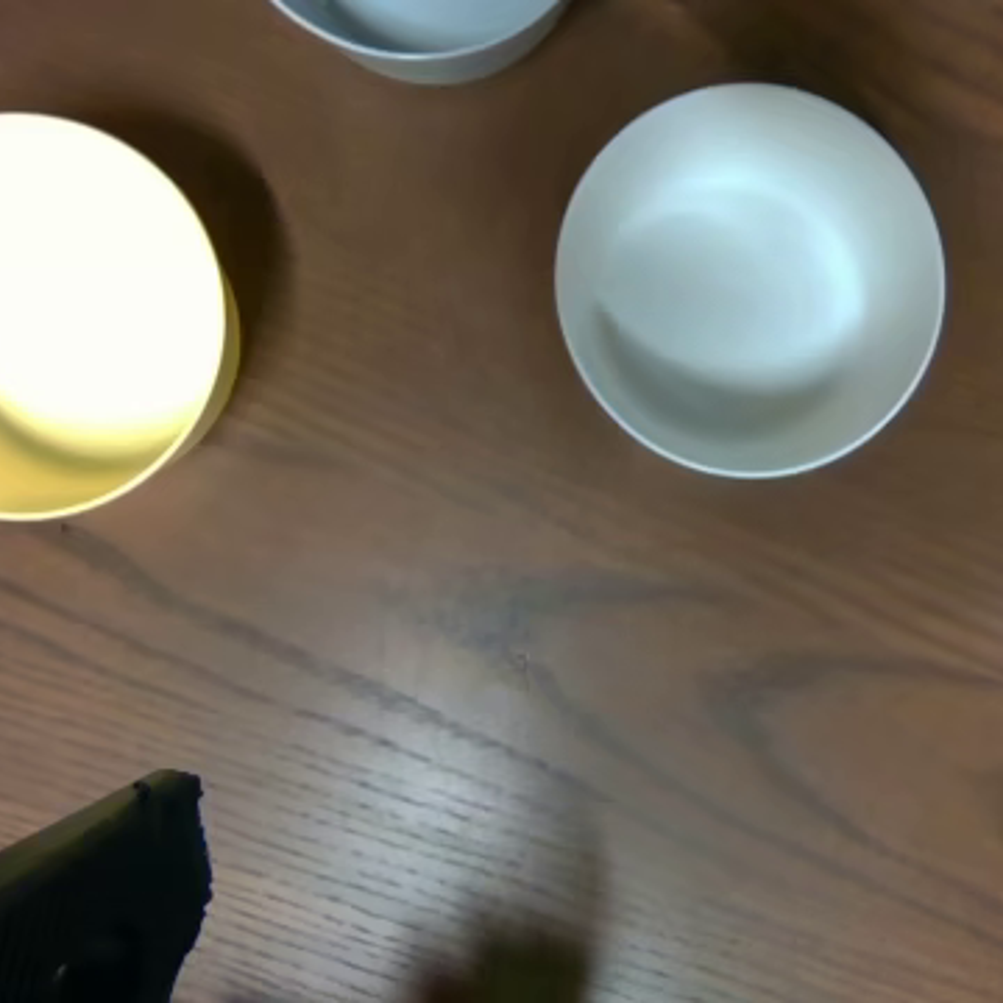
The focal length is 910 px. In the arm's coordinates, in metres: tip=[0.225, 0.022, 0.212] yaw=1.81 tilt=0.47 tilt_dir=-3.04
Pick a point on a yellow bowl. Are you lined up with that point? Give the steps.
Yellow bowl: at (20, 307)
Going straight down, the gripper lands at: (574, 605)
Gap right in the picture ≈ -0.189 m
Gap up in the picture ≈ 0.100 m
Picture right, in the arm's axes = (cos(yaw), sin(yaw)) = (cos(1.81), sin(1.81)) = (-0.237, 0.972)
Picture up, in the arm's axes = (-sin(yaw), cos(yaw)) = (-0.972, -0.237)
Move = gap right × picture right + gap up × picture up = -0.189 × (-0.237, 0.972) + 0.100 × (-0.972, -0.237) = (-0.052, -0.207) m
Goal = tip + move = (0.225, 0.022) + (-0.052, -0.207) = (0.173, -0.185) m
Distance to move = √((-0.052)² + (-0.207)²) = 0.213 m
Lined up (within 0.02 m)? 0.213 ≥ 0.02, so no
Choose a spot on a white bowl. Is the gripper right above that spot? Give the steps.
White bowl: at (750, 274)
Going straight down, the gripper lands at: (574, 605)
Gap right in the picture ≈ 0.060 m
Gap up in the picture ≈ 0.117 m
Picture right, in the arm's axes = (cos(yaw), sin(yaw)) = (cos(1.81), sin(1.81)) = (-0.237, 0.972)
Picture up, in the arm's axes = (-sin(yaw), cos(yaw)) = (-0.972, -0.237)
Move = gap right × picture right + gap up × picture up = 0.060 × (-0.237, 0.972) + 0.117 × (-0.972, -0.237) = (-0.128, 0.031) m
Goal = tip + move = (0.225, 0.022) + (-0.128, 0.031) = (0.097, 0.053) m
Distance to move = √((-0.128)² + 0.031²) = 0.132 m
Lined up (within 0.02 m)? 0.132 ≥ 0.02, so no
